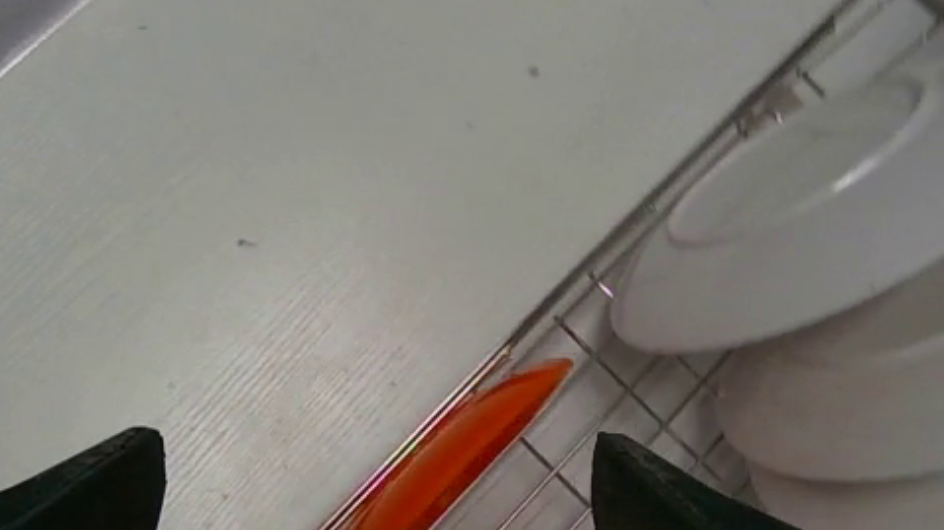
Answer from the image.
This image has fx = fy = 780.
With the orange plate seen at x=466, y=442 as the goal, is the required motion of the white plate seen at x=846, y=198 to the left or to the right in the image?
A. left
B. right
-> A. left
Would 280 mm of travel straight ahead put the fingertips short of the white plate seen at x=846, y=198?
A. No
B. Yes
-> A. No
